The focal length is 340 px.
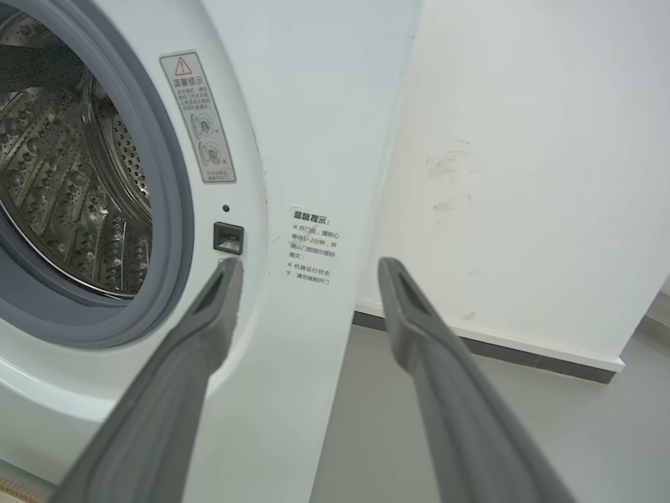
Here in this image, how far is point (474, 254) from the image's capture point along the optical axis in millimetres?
855

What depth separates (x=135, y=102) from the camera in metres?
0.22

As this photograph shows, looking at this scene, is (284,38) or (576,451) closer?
(284,38)

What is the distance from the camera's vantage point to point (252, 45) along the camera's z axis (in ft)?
0.58

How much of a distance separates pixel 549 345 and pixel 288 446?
0.84m

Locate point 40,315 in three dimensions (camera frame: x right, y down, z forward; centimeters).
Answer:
(-31.7, 6.9, 33.9)

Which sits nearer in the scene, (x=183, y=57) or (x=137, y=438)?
(x=137, y=438)

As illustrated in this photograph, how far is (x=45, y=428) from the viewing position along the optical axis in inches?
15.01

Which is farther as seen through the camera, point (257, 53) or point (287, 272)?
point (287, 272)

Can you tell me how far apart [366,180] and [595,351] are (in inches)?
38.67

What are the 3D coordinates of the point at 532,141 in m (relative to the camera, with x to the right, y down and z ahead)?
(0.406, -0.228, 0.735)

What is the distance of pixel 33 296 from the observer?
0.36 metres

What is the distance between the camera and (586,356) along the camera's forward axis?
89.7 centimetres

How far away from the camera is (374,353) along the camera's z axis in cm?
89.7

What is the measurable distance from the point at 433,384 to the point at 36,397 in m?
0.48

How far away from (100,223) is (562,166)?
0.90m

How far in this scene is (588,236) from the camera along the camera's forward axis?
79.1cm

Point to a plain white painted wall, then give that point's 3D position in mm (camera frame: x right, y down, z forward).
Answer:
[558, 126], at (448, -251, 715)
